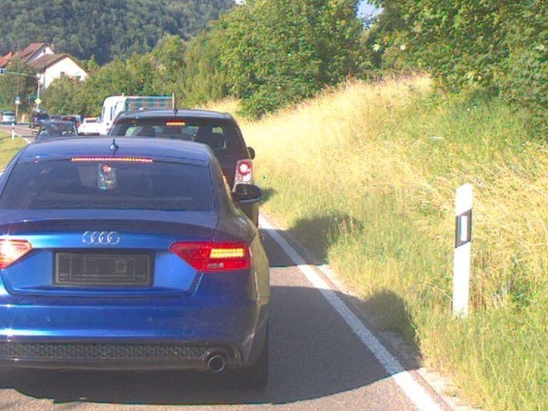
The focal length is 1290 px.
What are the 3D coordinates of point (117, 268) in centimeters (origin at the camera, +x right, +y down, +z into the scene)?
(-81, 31, 664)

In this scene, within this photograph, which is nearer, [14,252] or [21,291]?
[21,291]

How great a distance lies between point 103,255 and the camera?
676 cm

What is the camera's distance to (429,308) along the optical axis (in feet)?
32.0

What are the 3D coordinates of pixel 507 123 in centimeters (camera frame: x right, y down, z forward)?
(405, -137, 2246)

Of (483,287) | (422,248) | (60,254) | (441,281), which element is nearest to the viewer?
(60,254)

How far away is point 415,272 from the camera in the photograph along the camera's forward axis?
11498 mm

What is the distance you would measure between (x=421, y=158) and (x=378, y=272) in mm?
11811

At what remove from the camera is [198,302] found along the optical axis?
655 centimetres

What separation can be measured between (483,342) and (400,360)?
564 mm

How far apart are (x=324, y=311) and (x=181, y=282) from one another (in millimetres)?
4196

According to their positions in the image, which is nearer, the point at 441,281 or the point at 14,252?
the point at 14,252

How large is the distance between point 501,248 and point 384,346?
4241mm

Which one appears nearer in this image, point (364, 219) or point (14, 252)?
point (14, 252)

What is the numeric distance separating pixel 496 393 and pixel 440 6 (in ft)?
58.8

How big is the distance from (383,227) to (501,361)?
26.4 feet

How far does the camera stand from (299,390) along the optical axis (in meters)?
7.09

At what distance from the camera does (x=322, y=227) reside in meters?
16.5

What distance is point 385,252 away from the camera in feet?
44.5

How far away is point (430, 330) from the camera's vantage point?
919 centimetres

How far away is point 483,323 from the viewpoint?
9.13 metres

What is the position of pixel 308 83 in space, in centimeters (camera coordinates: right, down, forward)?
(155, -519, 5725)

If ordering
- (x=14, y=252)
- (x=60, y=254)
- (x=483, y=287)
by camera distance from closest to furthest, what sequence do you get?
(x=60, y=254), (x=14, y=252), (x=483, y=287)
